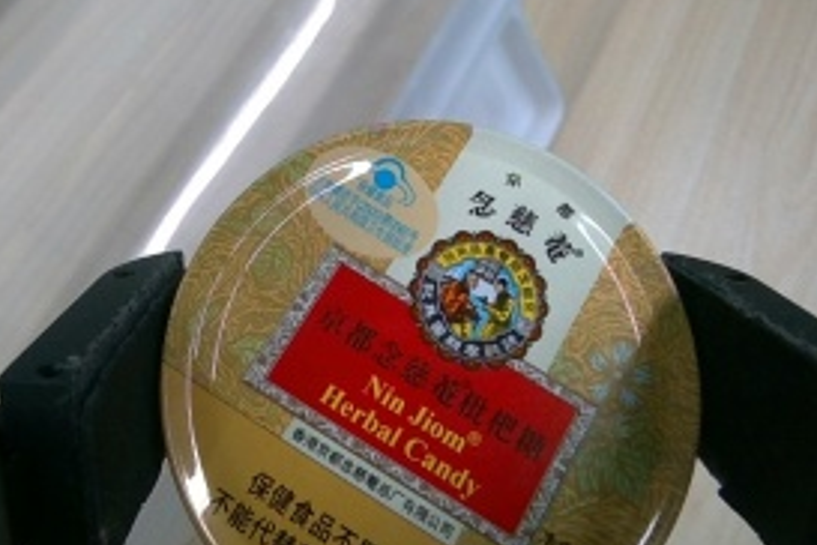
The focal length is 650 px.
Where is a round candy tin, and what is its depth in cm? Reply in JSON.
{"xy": [429, 363], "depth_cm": 7.9}
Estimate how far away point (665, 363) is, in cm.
8.0
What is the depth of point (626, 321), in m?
0.08
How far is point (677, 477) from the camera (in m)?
0.08
